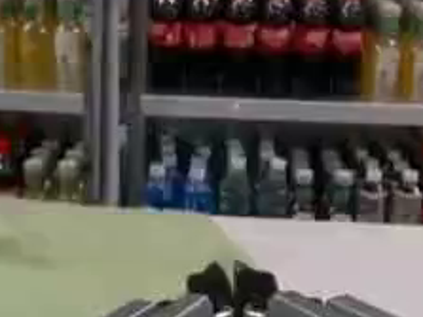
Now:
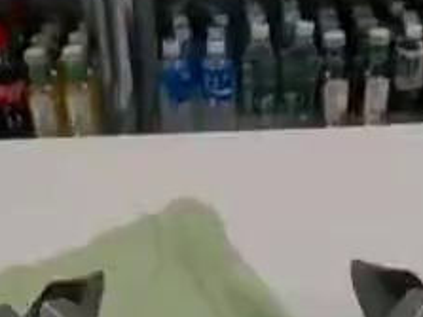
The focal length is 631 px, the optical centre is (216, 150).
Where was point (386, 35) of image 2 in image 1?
[349, 177]
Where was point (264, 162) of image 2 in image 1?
[224, 238]
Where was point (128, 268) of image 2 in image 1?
[110, 296]
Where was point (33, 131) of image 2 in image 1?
hidden
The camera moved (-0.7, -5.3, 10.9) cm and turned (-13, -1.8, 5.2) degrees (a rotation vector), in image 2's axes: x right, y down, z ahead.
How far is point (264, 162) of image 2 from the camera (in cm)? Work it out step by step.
Same point in image 1: (224, 238)
Lens distortion: small
Corrected for the turn = (224, 238) rotated by (13, 1.8, -5.2) degrees = (245, 92)
Parallax in y = 92 - 162 = -70 px
Pixels from centre = 92 - 150 = -58 px
Depth = (focal length * move down - pixels from centre * move ahead) / parallax = (631 * (-5.3) - (-58) * 10.9) / (-70) = (-3344.3 - (-632.2)) / (-70) = -2712.1 / (-70) = 38.7 cm
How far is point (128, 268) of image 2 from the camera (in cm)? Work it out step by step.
Same point in image 1: (110, 296)
Lens distortion: small
Corrected for the turn = (110, 296) rotated by (13, 1.8, -5.2) degrees = (140, 158)
Parallax in y = 158 - 268 = -110 px
Pixels from centre = 158 - 150 = 8 px
Depth = (focal length * move down - pixels from centre * move ahead) / parallax = (631 * (-5.3) - 8 * 10.9) / (-110) = (-3344.3 - 87.2) / (-110) = -3431.5 / (-110) = 31.2 cm
